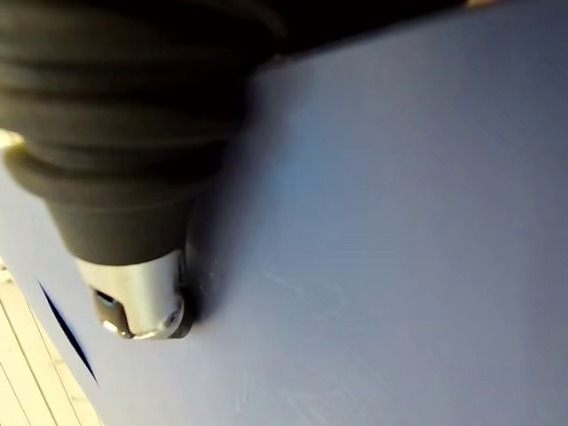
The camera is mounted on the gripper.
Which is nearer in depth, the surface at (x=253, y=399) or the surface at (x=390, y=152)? the surface at (x=390, y=152)
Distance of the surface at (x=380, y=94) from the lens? approximately 6.1 cm
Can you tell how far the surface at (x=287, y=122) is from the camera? approximately 7.3 cm
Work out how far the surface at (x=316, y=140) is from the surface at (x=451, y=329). approximately 6.1 cm
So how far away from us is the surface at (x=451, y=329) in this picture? approximately 6.9 cm
